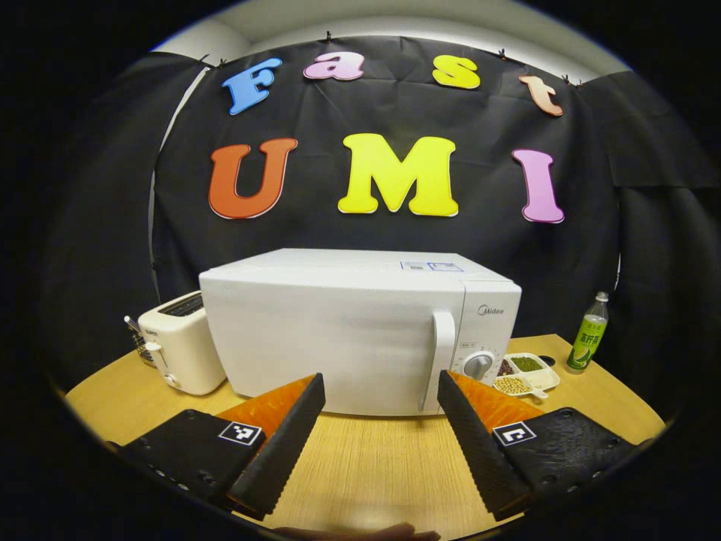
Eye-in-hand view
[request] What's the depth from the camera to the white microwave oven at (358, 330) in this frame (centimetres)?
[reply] 24.9 centimetres.
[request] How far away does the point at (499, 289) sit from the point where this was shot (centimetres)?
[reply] 22.7 centimetres.
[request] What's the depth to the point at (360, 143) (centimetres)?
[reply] 61.6 centimetres.
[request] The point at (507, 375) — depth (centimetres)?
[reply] 35.2 centimetres.
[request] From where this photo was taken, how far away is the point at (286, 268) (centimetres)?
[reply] 30.1 centimetres.
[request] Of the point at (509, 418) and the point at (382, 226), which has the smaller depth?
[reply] The point at (509, 418).
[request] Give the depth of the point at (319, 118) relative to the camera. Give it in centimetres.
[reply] 60.6 centimetres.
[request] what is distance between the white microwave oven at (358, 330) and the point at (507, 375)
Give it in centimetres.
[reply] 33.2 centimetres.
